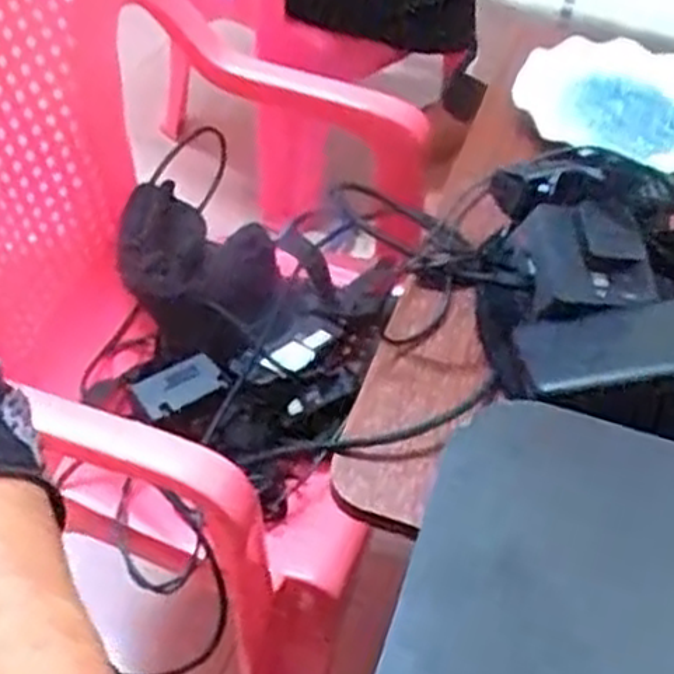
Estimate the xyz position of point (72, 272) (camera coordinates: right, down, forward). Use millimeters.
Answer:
(-257, -63, 936)

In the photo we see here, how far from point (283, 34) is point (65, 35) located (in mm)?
564

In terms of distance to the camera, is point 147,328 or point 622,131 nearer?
point 622,131

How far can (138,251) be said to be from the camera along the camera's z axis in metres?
0.862

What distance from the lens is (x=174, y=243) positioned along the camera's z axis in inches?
34.68

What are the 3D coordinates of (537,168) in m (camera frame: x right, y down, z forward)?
(0.138, -0.116, 0.654)

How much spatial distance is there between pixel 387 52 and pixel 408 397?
986 mm

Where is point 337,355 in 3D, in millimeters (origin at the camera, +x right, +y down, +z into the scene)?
(0, 16, 857)

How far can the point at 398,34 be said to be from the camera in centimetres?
145.1

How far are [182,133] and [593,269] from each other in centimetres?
114.0

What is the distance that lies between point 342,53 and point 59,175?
593mm

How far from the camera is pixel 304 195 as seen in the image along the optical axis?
1.413 meters

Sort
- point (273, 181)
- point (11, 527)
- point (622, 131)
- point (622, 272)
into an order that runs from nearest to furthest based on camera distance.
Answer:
point (11, 527) < point (622, 272) < point (622, 131) < point (273, 181)

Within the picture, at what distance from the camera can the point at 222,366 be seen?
32.79 inches

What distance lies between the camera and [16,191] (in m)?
0.832

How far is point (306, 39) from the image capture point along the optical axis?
1328 millimetres

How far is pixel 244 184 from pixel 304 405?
831 mm

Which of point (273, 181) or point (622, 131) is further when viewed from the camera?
point (273, 181)

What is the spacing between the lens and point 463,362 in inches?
24.83

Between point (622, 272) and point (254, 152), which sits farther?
point (254, 152)

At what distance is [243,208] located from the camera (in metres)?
1.622

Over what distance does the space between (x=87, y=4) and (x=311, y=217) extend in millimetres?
644

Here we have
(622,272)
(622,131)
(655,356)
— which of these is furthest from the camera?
(622,131)
